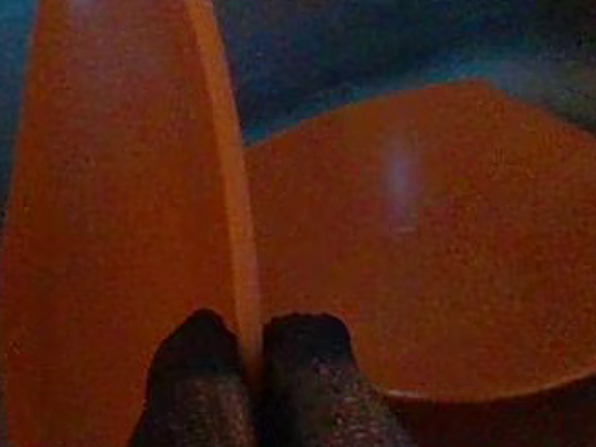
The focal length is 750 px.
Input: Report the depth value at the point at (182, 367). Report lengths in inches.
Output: 3.0 inches from the camera.
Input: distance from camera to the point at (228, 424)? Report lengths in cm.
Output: I'd say 6.8 centimetres.
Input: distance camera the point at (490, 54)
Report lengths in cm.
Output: It's roughly 45.5 centimetres from the lens.
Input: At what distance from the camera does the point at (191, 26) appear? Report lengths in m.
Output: Around 0.096 metres.
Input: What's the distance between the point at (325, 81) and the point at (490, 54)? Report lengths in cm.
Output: Just about 9.5 centimetres.
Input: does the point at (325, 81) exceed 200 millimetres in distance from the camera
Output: Yes
